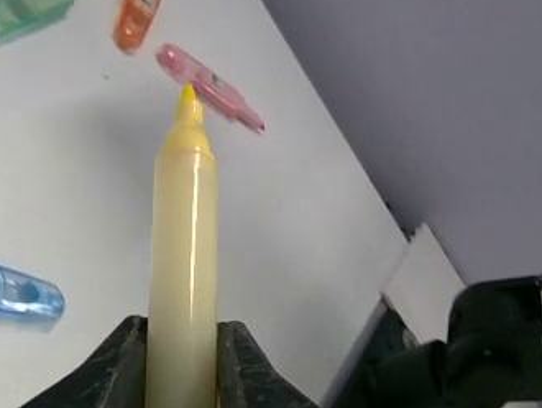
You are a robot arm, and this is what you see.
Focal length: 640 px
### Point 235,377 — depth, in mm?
Roughly 103 millimetres.

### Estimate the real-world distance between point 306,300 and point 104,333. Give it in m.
Roughly 0.211 metres.

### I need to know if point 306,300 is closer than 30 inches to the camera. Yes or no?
Yes.

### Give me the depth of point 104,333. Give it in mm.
Roughly 341 millimetres.

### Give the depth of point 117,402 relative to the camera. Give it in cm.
Roughly 9.2 centimetres.

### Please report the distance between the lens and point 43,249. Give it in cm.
Roughly 33.5 centimetres.

